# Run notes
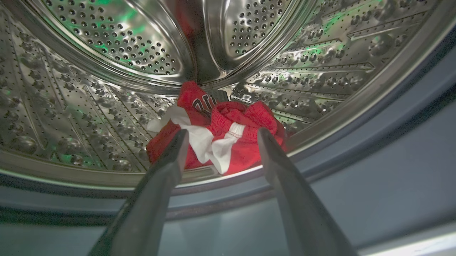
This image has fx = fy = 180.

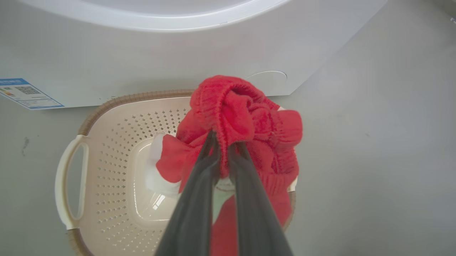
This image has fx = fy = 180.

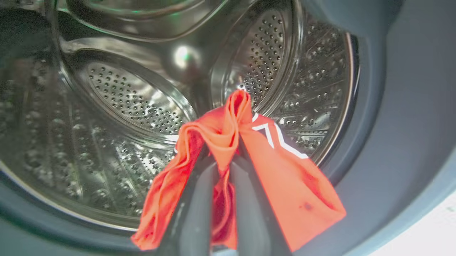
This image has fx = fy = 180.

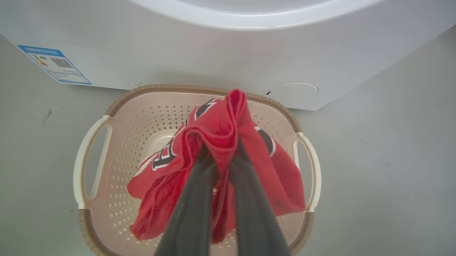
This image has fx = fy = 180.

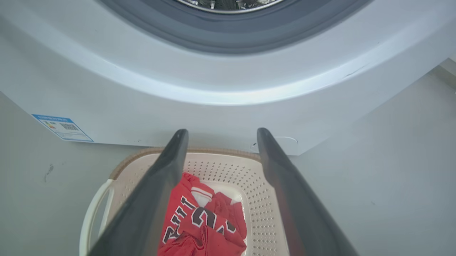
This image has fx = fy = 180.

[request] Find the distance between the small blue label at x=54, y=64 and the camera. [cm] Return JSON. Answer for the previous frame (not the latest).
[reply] {"estimate_cm": 30.6}
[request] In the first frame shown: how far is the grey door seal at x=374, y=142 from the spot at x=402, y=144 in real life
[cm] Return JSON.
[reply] {"estimate_cm": 1.7}
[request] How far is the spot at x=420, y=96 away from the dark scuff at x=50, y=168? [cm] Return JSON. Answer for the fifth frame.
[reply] {"estimate_cm": 157.1}
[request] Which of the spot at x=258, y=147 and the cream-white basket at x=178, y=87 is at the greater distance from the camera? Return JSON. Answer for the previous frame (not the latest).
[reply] {"estimate": "cream-white basket at x=178, y=87"}
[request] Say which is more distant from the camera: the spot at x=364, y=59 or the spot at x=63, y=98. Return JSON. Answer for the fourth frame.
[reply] {"estimate": "spot at x=63, y=98"}
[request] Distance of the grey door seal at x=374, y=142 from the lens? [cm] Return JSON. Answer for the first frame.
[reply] {"estimate_cm": 13.1}
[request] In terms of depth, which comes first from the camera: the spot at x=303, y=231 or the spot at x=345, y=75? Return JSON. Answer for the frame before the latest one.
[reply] {"estimate": "spot at x=303, y=231"}
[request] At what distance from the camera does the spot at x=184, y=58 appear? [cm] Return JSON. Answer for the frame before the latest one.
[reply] {"estimate_cm": 28.2}
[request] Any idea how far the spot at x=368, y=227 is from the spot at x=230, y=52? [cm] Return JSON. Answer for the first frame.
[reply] {"estimate_cm": 38.5}
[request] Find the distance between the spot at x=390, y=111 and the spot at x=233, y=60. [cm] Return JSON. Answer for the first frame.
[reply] {"estimate_cm": 34.2}
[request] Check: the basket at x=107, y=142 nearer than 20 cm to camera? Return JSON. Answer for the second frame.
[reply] {"estimate": false}
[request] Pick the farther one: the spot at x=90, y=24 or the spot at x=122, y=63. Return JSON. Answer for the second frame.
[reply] {"estimate": "spot at x=122, y=63"}
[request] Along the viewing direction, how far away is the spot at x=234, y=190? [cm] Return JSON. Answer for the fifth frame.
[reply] {"estimate_cm": 43.0}
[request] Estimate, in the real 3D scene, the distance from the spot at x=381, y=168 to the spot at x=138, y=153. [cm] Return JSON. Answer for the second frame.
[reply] {"estimate_cm": 64.3}
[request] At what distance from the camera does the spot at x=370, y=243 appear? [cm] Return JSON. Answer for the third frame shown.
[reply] {"estimate_cm": 13.4}
